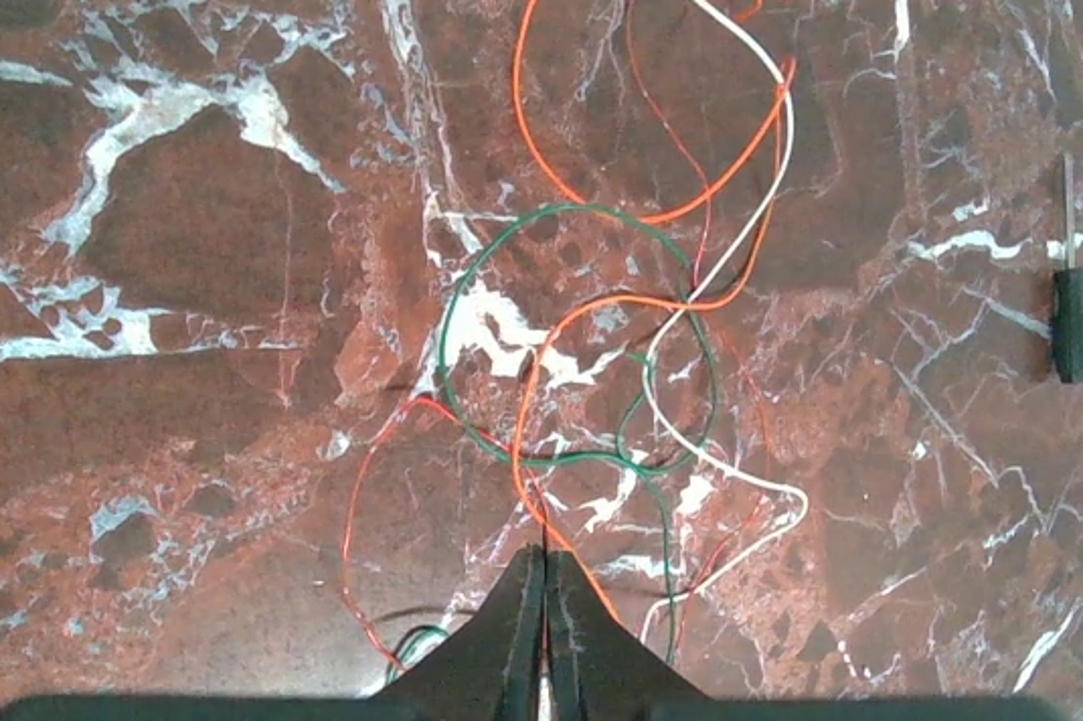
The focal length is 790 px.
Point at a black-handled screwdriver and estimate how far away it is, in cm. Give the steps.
Pixel: (1073, 343)
Opposite edges: (1070, 158), (1070, 383)
Span in the image = 383 - 158 = 225 px
True span ≈ 14.2 cm
Depth = focal length · true span / span in the image = 790 · 14.2 / 225 = 49.9 cm
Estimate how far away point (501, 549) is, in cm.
31.1
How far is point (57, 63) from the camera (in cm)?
21.4
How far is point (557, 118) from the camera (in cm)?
29.9
